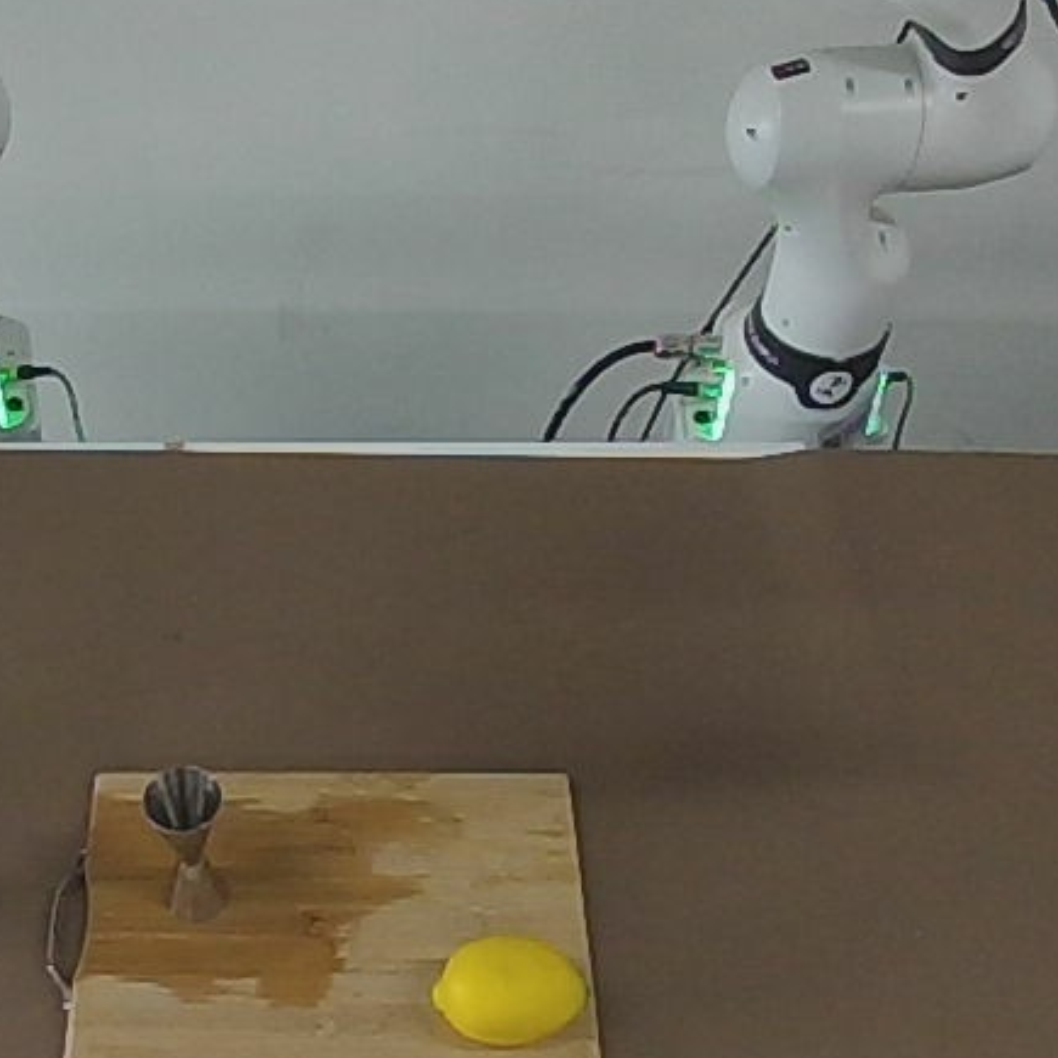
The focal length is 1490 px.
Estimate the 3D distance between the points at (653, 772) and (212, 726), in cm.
31.7
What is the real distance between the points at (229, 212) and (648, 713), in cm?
99.1
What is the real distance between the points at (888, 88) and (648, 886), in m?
0.621
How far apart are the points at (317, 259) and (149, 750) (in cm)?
98.7
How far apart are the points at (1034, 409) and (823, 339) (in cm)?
96.9
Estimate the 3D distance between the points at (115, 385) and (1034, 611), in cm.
125.8
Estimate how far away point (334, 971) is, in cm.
94.6
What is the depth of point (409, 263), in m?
1.858
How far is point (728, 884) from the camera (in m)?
1.011
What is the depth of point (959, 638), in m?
1.131
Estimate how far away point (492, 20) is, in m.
1.606
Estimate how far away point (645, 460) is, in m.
1.249
